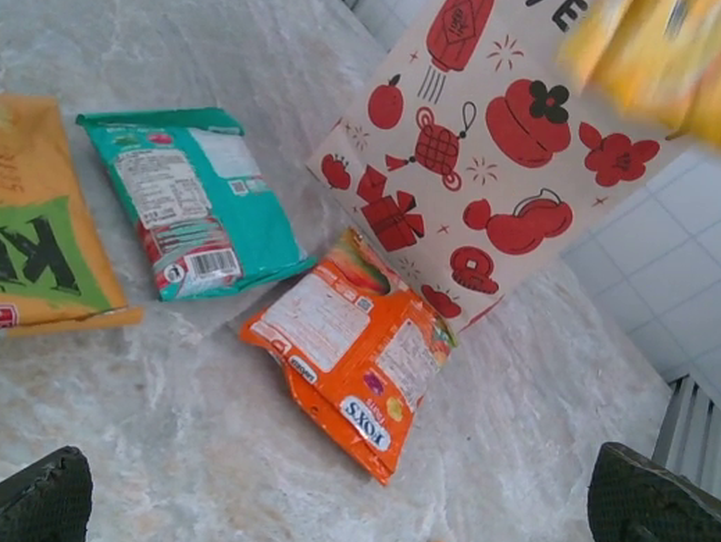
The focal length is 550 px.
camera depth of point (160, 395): 30.2 cm
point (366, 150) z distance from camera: 45.3 cm
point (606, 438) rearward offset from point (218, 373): 20.9 cm
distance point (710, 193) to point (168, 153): 63.1 cm
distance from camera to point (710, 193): 67.3 cm
